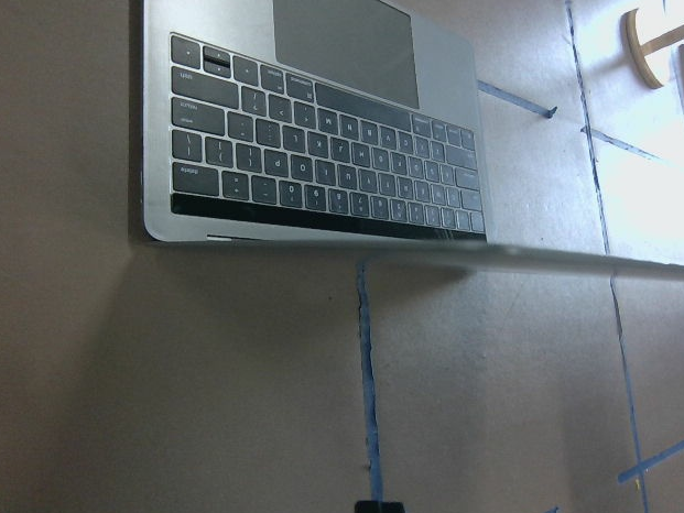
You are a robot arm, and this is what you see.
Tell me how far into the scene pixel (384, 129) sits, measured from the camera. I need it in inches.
15.3 in
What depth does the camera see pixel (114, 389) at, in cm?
24.6 cm
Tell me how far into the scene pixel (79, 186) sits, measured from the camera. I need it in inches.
9.9 in
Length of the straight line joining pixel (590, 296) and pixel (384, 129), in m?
0.336 m
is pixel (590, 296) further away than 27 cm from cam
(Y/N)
Y
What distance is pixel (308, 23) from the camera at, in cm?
35.9 cm
